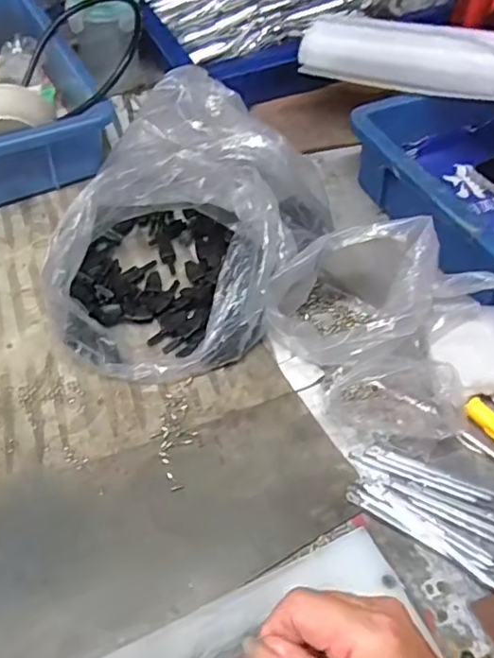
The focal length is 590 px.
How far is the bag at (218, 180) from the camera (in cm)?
47.0
